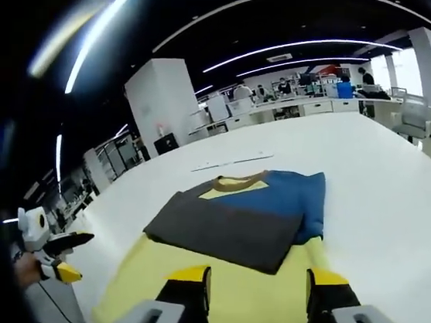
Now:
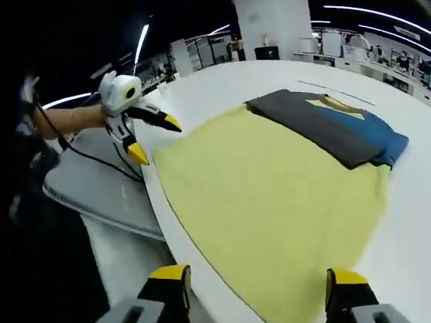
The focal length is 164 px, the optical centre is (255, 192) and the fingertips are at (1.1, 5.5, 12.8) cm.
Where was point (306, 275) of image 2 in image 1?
out of view
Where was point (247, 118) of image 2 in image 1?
[151, 249]
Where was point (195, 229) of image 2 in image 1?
out of view
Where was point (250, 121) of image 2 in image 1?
[155, 252]
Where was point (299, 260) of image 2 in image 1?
out of view
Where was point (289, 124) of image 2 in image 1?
[188, 246]
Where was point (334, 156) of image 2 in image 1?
[249, 266]
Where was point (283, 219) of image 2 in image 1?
out of view
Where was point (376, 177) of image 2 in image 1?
[308, 259]
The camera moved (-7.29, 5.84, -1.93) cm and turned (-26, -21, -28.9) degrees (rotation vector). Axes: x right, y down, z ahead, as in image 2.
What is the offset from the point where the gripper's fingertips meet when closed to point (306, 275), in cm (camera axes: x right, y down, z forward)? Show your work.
Same point in image 1: out of view, so can't triangulate
Depth by eye ≈ 12.4 cm
Right of the camera ≈ 4.4 cm
Down from the camera ≈ 7.2 cm
From the fingertips = (right, down, depth) - fingertips = (4.4, 7.2, 12.4) - (1.1, 5.5, 12.8) = (3.3, 1.7, -0.4) cm
Between the fingers? maybe
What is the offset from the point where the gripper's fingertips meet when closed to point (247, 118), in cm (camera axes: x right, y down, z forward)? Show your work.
Same point in image 1: (151, 249)
Lens distortion: too large to triangulate
Depth by eye ≈ 29.7 cm
Right of the camera ≈ -1.6 cm
Down from the camera ≈ -14.5 cm
From the fingertips = (right, down, depth) - fingertips = (-1.6, -14.5, 29.7) - (1.1, 5.5, 12.8) = (-2.7, -20.0, 16.9) cm
Between the fingers? no
